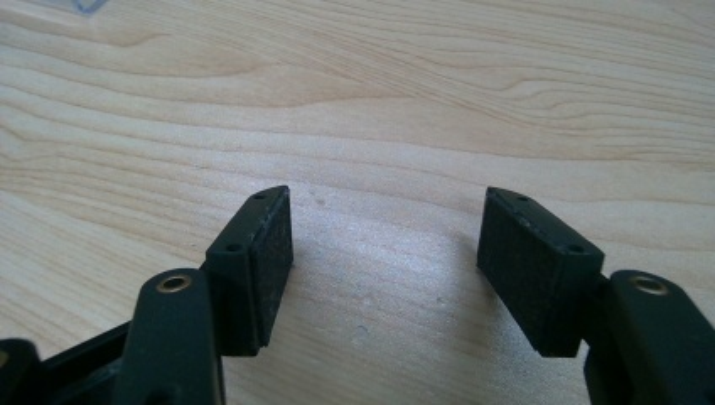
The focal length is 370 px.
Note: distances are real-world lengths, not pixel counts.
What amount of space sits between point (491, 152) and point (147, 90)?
0.130 metres

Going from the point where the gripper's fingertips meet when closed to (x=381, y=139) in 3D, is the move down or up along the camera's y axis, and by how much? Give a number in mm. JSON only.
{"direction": "up", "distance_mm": 28}

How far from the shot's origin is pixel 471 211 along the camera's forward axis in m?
0.115

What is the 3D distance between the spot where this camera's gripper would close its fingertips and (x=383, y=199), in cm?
0.8

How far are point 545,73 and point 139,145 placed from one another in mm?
155

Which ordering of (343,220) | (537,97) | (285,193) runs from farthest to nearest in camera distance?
(537,97), (343,220), (285,193)

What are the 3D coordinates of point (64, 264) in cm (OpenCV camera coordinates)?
(-8.5, 1.8, 10.6)

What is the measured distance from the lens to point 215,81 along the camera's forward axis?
142 mm

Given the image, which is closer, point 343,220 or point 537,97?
point 343,220

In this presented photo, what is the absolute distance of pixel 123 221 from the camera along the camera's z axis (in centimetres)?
11.3

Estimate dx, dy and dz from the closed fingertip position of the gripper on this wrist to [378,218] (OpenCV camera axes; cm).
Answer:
(-0.2, -0.1, 0.1)

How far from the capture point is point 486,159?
124 millimetres

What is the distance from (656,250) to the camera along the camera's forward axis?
109 millimetres

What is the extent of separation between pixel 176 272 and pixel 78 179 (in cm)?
8.4

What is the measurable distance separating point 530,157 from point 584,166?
0.018 m

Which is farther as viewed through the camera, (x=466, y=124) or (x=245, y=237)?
(x=466, y=124)

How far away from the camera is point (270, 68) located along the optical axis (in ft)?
0.476

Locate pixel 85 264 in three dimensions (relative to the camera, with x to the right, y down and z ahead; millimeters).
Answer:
(-79, 18, 106)

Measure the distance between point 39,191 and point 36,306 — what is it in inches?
1.55

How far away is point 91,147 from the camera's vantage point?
0.126 m

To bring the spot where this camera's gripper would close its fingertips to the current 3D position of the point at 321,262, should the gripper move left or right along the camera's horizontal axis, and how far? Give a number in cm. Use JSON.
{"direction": "left", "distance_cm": 1.9}

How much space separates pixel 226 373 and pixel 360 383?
34 mm

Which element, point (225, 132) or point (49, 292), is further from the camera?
point (225, 132)

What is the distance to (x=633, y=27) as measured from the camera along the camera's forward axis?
0.521ft

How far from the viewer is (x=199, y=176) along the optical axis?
0.121 m

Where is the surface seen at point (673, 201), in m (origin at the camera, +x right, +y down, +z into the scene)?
(0.102, 0.000, 0.117)

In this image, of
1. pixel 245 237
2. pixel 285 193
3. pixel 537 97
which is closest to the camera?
pixel 245 237
